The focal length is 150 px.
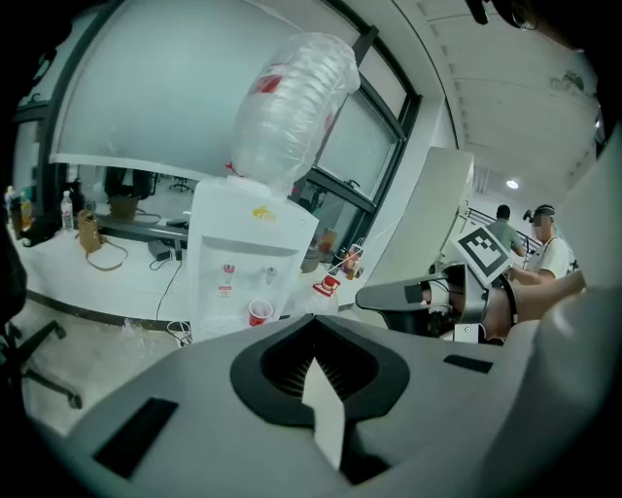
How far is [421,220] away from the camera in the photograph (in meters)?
1.097

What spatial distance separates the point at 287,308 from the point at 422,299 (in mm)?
934

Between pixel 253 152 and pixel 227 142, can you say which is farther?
pixel 227 142

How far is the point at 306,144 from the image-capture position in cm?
31.6

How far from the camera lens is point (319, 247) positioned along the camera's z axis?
1.526 meters

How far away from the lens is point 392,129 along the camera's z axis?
43.53 inches

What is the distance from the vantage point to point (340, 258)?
120.4 centimetres

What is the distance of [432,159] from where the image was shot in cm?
101.8

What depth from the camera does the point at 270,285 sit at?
456mm

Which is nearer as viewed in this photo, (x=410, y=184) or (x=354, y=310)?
(x=410, y=184)

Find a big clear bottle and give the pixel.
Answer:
(293, 106)

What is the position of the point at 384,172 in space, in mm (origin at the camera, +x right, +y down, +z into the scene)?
(756, -772, 1338)

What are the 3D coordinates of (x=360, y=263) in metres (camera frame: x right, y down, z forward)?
(0.450, 0.149, 1.314)

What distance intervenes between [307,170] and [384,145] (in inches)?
52.90

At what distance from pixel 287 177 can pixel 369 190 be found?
128.7cm

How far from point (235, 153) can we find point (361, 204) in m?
1.229

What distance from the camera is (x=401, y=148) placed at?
1.226 meters
